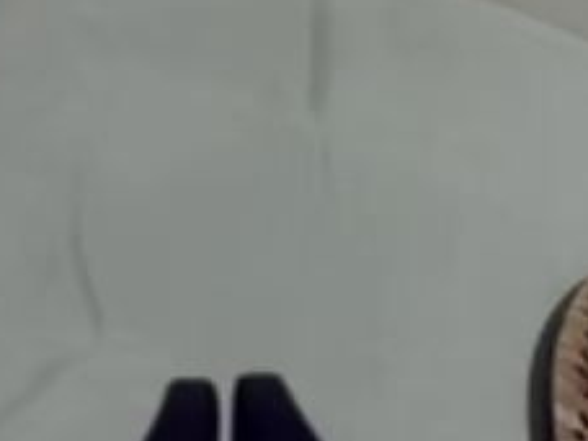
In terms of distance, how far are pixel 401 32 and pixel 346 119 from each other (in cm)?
11.4

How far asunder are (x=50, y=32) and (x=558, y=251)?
10.87 inches

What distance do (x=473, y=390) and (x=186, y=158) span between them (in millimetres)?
162

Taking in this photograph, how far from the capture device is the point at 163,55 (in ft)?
1.631

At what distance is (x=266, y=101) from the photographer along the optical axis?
497 mm

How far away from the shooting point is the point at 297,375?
0.380 meters

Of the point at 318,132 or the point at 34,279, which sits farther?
the point at 318,132

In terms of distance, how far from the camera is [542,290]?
462 millimetres

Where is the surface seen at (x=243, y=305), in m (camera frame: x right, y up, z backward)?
(-0.020, -0.034, -0.395)

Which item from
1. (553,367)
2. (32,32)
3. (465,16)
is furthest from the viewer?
(465,16)

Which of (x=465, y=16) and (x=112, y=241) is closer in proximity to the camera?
(x=112, y=241)

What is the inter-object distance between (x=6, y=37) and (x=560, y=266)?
0.964 ft

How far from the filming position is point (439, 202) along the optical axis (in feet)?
1.596

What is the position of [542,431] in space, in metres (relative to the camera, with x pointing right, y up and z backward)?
(0.102, -0.086, -0.393)

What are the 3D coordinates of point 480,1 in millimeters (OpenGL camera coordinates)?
(130, 150, -669)

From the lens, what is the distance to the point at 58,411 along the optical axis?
13.04 inches

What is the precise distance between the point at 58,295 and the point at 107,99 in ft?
0.404

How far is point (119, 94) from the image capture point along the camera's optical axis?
46.3 cm

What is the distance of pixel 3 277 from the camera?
365 mm

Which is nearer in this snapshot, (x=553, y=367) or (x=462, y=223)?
(x=553, y=367)

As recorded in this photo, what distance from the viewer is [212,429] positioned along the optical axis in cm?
10.9

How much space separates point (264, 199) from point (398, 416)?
4.69 inches

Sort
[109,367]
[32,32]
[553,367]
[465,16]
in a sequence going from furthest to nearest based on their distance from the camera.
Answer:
[465,16] → [32,32] → [553,367] → [109,367]
